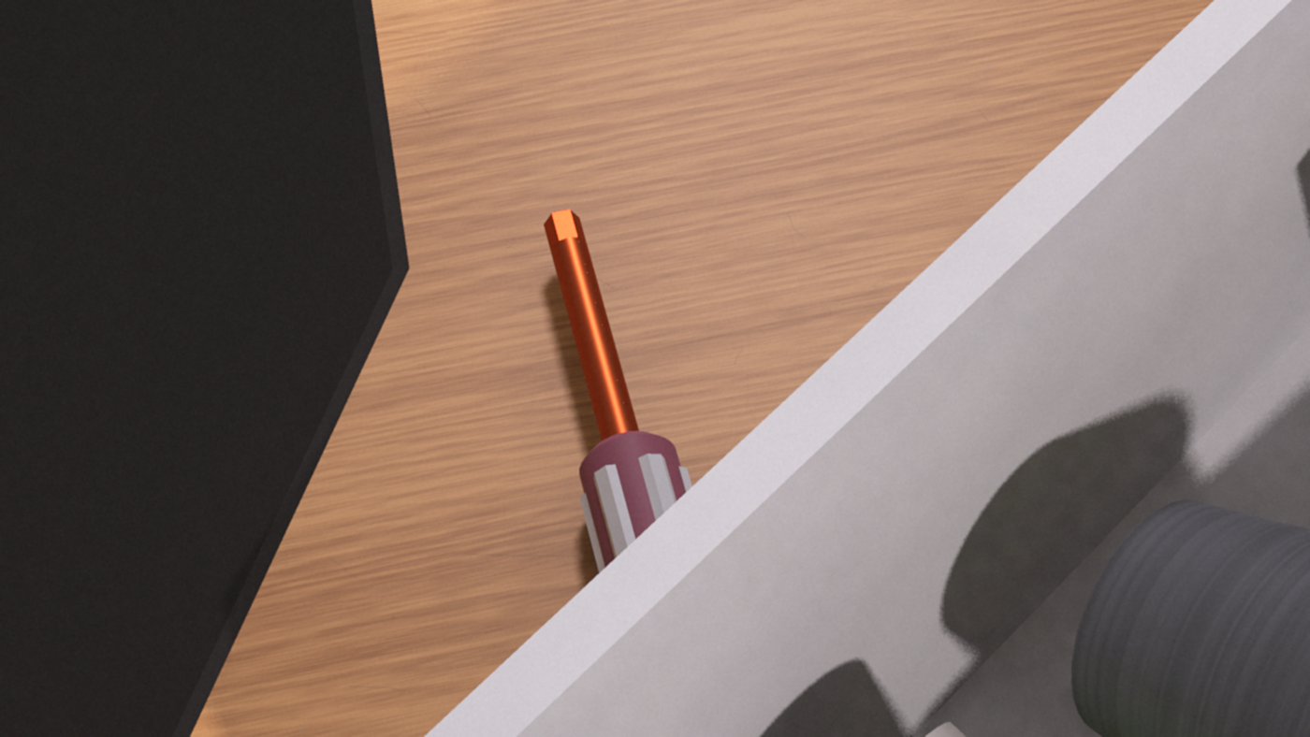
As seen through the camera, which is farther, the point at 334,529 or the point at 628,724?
the point at 334,529

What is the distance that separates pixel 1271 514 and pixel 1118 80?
14.5cm

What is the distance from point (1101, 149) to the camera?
21.78 inches

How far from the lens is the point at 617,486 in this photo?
0.68 metres

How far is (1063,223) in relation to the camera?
546 millimetres

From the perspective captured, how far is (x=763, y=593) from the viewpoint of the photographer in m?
0.53

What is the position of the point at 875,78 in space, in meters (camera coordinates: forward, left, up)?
(0.789, -0.061, 0.080)

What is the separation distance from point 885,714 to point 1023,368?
102 mm

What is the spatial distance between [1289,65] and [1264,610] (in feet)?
0.41

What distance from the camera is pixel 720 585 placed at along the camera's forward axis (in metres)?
0.52

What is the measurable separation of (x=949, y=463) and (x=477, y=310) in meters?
0.20

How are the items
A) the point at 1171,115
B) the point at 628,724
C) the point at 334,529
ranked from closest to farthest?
the point at 628,724, the point at 1171,115, the point at 334,529

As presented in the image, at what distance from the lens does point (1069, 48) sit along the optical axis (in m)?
0.79

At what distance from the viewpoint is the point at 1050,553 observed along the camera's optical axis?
0.67 meters

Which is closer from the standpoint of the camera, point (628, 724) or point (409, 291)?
point (628, 724)

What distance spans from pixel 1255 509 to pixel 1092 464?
0.07 m

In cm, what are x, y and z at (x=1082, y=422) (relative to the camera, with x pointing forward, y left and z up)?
(62.9, -9.4, -1.2)

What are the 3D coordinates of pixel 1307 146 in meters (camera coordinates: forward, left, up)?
(0.641, -0.146, 0.050)

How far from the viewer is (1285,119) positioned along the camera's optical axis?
61.7cm

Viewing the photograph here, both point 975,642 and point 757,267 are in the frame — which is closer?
point 975,642

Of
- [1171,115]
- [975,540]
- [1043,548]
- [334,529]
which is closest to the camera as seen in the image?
[1171,115]

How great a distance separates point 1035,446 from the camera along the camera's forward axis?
0.61 metres

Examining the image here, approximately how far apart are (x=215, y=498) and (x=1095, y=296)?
0.18m
